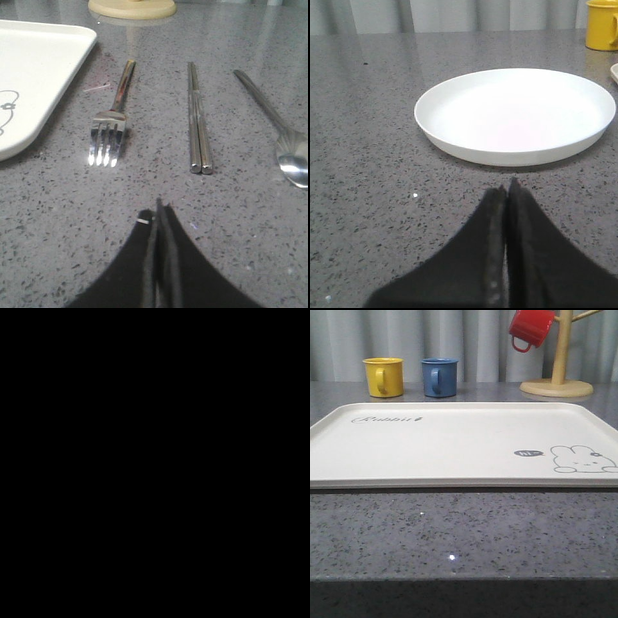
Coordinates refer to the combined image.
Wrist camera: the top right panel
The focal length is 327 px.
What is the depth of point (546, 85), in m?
0.38
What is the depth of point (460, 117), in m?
0.33
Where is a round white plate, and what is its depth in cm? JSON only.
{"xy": [514, 113], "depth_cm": 33.4}
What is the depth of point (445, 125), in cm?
31.1
